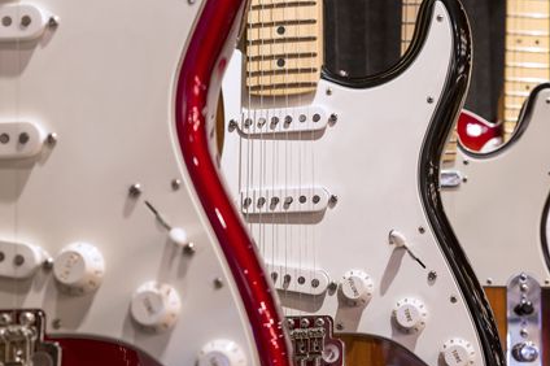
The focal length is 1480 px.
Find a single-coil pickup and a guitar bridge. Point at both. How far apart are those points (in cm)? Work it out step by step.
Single-coil pickup: at (283, 121), depth ≈ 111.9 cm
Guitar bridge: at (315, 345), depth ≈ 109.5 cm
Offset in the image plane ≈ 16.8 cm
Depth offset = 111.9 - 109.5 = 2.4 cm
Straight-line distance = √(offset in the image plane² + depth offset²) = √(16.8² + 2.4²) = 17.0 cm
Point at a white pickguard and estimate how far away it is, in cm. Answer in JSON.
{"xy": [511, 195], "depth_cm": 131.4}
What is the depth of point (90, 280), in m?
0.877
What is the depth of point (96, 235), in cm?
88.8
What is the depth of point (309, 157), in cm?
111.9
